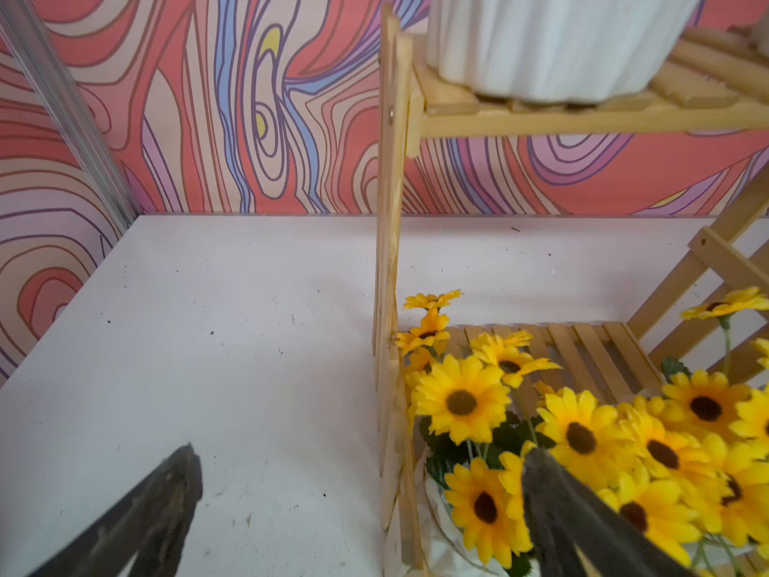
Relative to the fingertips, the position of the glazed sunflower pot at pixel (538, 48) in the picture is higher.
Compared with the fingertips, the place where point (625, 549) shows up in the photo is lower.
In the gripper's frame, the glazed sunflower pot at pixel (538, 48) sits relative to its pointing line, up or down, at 10.3cm up.
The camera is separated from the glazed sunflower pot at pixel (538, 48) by 10.5cm.
